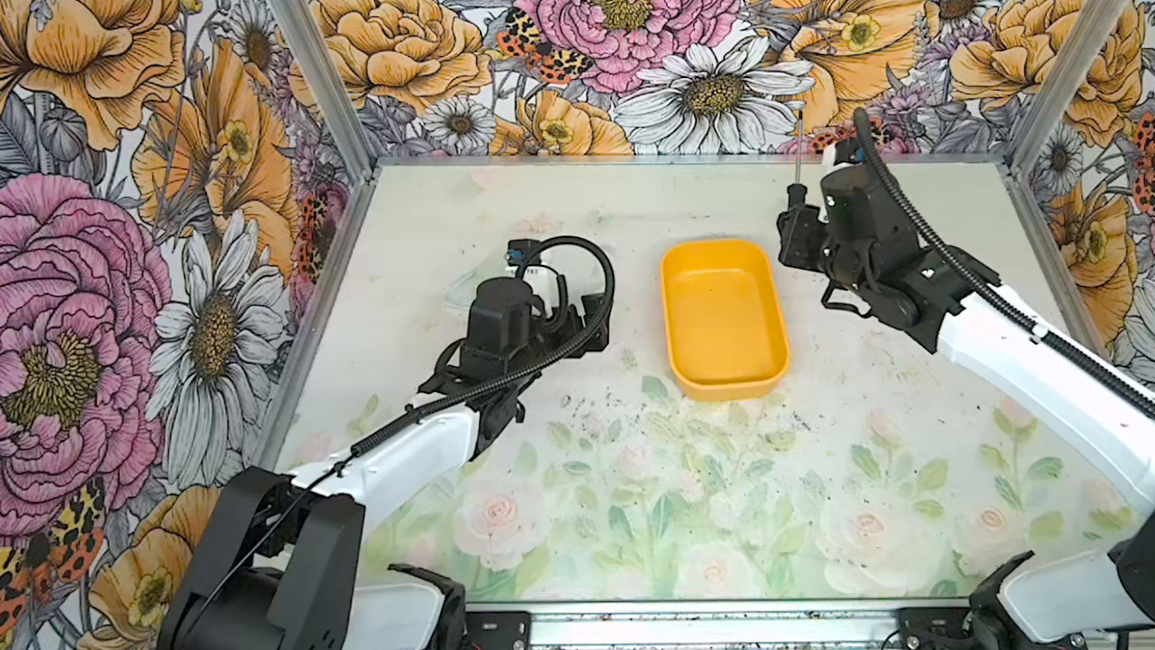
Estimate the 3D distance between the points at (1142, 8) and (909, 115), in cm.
36.3
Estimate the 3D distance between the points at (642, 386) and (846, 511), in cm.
30.7
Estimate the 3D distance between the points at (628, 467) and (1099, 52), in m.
0.938
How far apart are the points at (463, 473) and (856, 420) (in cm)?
52.2
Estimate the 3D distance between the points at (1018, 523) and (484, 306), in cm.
69.9
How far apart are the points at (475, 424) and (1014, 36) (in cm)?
98.8
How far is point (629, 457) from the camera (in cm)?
89.5
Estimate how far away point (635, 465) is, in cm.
88.8
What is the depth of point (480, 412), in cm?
63.1
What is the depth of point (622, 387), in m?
0.959
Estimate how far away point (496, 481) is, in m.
0.881
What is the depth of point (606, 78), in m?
1.147
